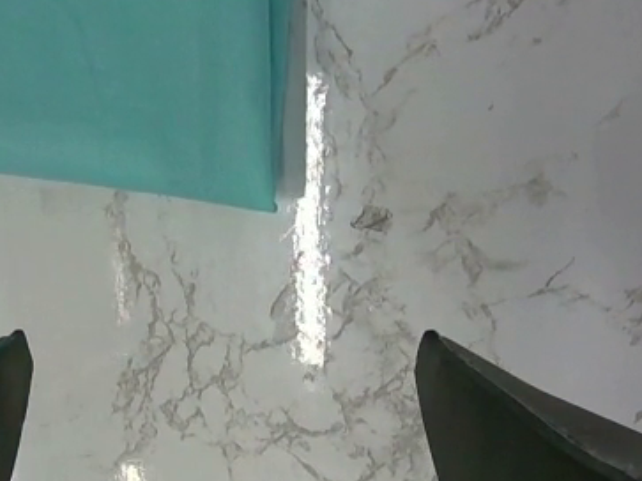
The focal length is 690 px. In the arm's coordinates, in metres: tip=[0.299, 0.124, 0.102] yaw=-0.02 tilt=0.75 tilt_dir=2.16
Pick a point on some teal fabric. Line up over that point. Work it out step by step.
Teal fabric: pixel (62, 0)
Spot straight below the gripper: (355, 252)
Gap right in the image ~ -0.098 m
Gap up in the image ~ 0.081 m
Image right, in the arm's axes = (cos(yaw), sin(yaw)) = (cos(-0.02), sin(-0.02)) = (1.000, -0.020)
Image up, in the arm's axes = (-sin(yaw), cos(yaw)) = (0.020, 1.000)
Move = gap right * image right + gap up * image up = -0.098 * (1.000, -0.020) + 0.081 * (0.020, 1.000) = (-0.096, 0.083) m
Goal = tip + move = (0.299, 0.124) + (-0.096, 0.083) = (0.203, 0.207) m
Length of the move = sqrt((-0.096)**2 + 0.083**2) = 0.127 m
Already lined up (within 0.02 m)? 0.127 >= 0.02, so no
